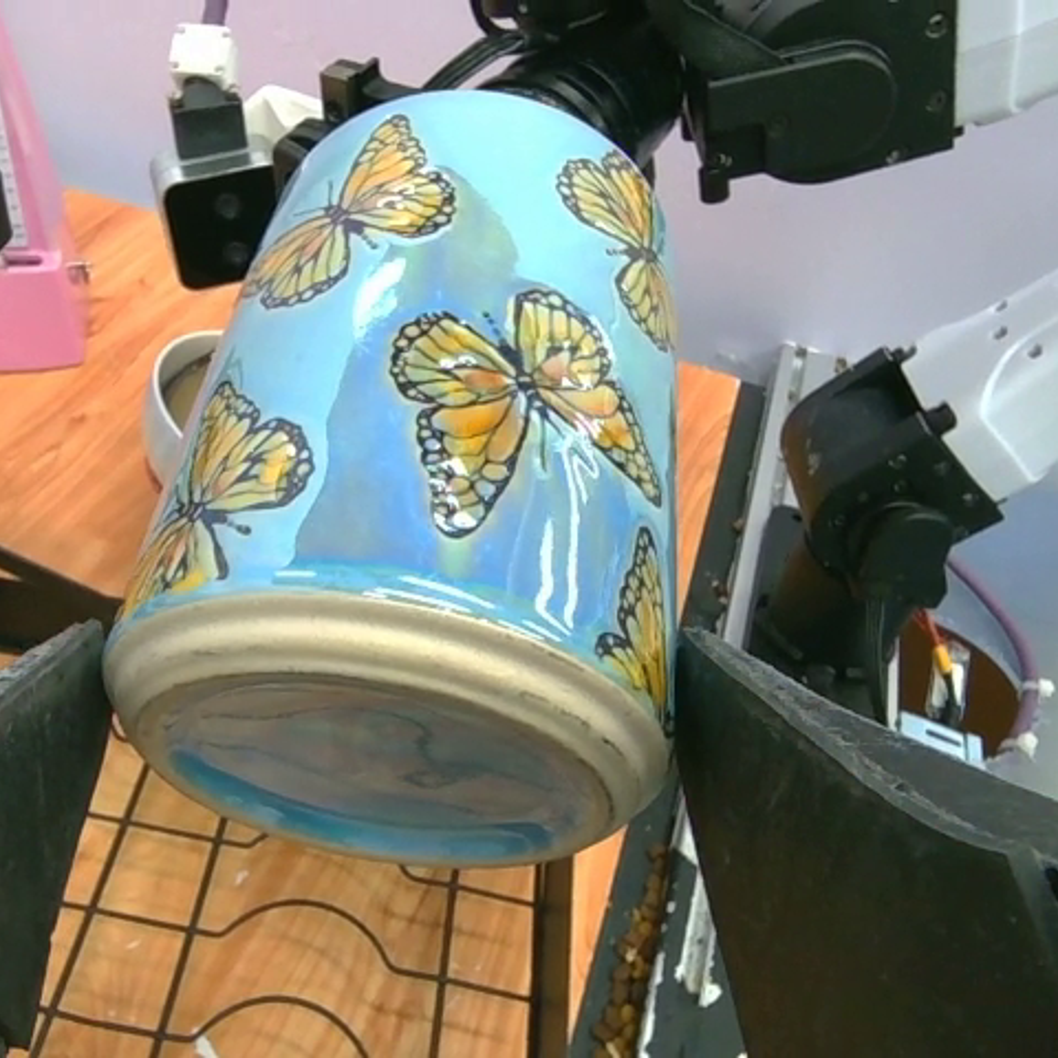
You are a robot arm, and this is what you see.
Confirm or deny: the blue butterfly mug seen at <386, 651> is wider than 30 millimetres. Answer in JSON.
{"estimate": true}
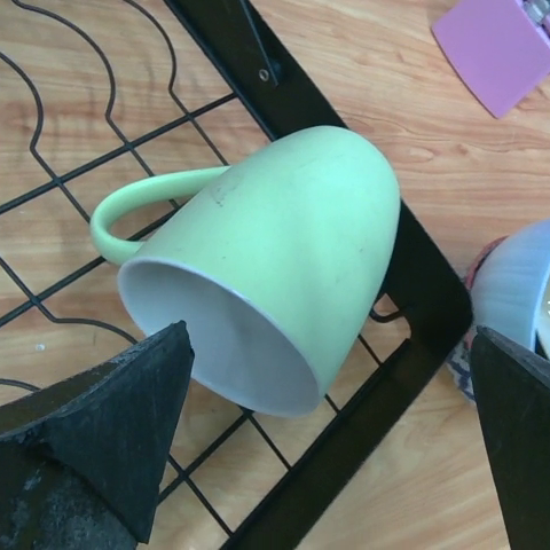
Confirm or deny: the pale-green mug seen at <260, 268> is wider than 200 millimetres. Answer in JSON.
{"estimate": false}
